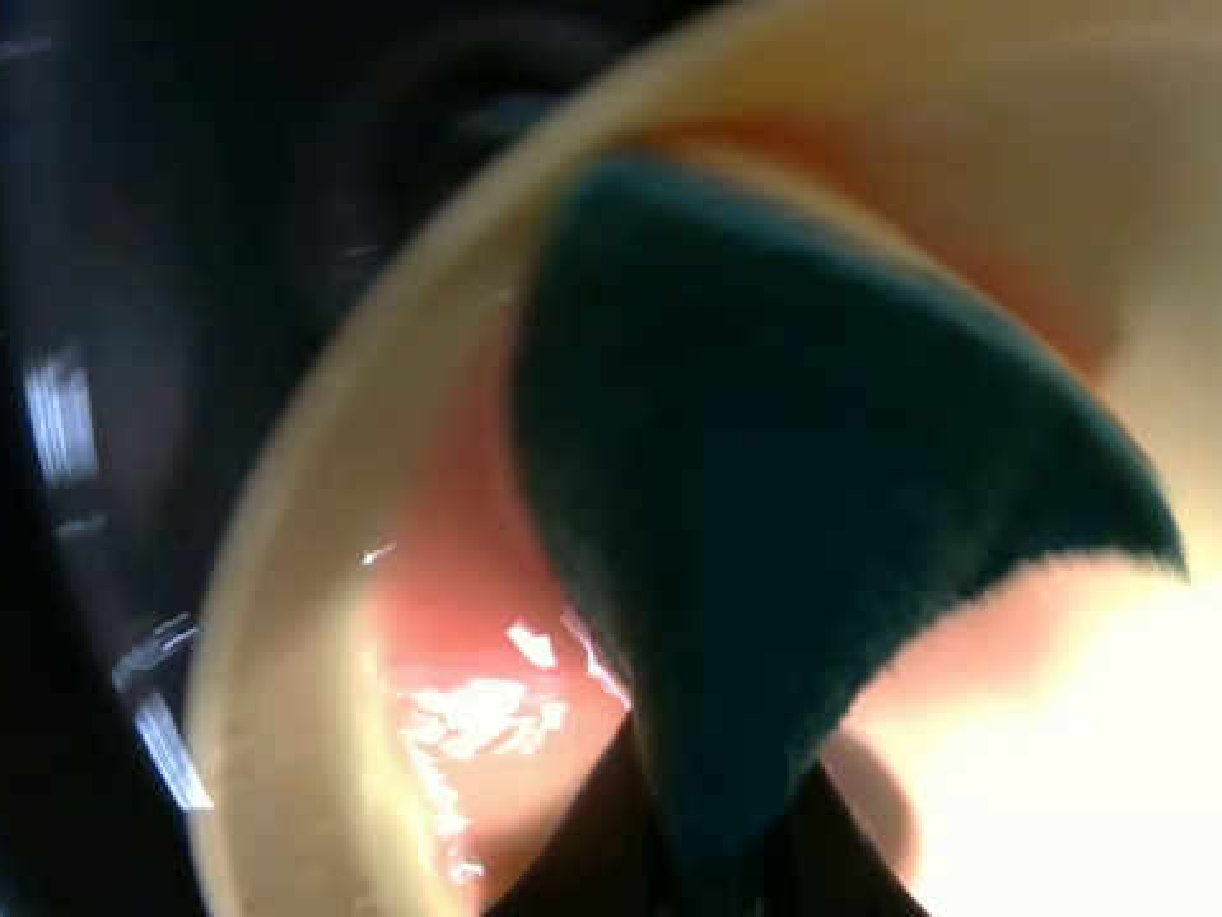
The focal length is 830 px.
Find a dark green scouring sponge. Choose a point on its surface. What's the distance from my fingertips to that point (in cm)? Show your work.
Where the fingertips would meet: pixel (701, 753), depth ≈ 9.5 cm
Dark green scouring sponge: pixel (813, 444), depth ≈ 7.5 cm
Ahead = object depth - fingertip depth = 7.5 - 9.5 = -2.0 cm
Right of the fingertips ≈ 1.0 cm
Down from the fingertips ≈ -3.5 cm
Distance = sqrt(ahead^2 + right^2 + down^2) = sqrt((-2.0)^2 + 1.0^2 + (-3.5)^2) = 4.2 cm
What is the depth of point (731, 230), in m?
0.074
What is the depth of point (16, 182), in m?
0.075
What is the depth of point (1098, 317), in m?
0.087
